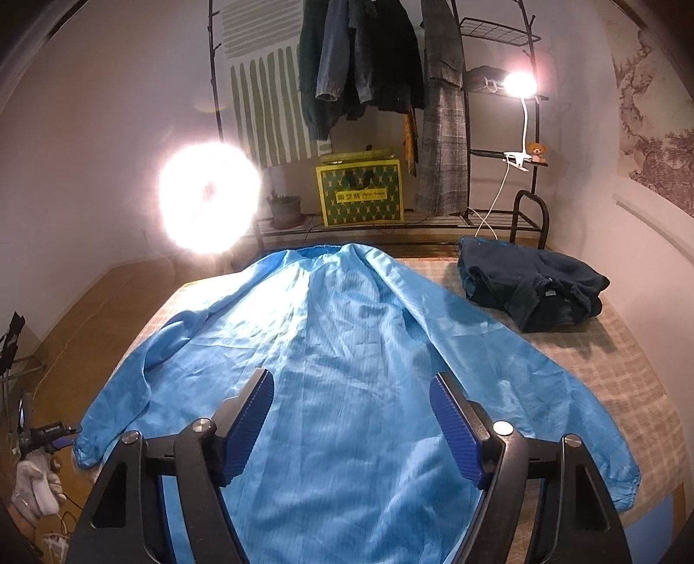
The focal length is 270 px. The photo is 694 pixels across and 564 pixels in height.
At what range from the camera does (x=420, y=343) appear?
0.386 meters

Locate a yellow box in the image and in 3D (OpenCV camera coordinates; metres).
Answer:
(359, 191), at (0.053, -0.445, 1.021)

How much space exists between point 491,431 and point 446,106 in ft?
3.181

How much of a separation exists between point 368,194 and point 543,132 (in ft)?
3.972

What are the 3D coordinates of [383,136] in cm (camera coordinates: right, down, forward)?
(17.3, -78.5, 108.7)

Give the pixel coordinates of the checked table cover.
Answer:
[615, 359]

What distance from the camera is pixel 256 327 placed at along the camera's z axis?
0.483 meters

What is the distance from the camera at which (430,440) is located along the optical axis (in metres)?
0.261

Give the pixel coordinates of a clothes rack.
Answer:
(468, 181)

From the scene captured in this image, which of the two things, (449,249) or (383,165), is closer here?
(383,165)

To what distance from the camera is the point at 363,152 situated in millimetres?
982

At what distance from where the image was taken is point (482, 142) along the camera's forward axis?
3.660 ft

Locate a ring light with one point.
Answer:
(208, 195)

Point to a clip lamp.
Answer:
(518,82)

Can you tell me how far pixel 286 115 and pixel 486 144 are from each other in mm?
1035

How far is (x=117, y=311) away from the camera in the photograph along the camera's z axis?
122.8 centimetres

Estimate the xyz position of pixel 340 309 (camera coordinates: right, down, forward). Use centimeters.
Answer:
(-1.2, 1.5, 49.3)

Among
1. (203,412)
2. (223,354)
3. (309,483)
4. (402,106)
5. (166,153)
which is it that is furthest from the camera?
(166,153)

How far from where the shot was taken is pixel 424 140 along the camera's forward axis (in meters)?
0.780

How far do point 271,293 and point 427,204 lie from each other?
0.659 meters

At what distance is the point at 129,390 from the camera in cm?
35.4

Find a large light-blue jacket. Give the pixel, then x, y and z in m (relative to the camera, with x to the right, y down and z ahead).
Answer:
[347,346], at (0.001, 0.072, 0.418)

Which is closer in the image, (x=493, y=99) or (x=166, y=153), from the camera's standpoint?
(x=493, y=99)
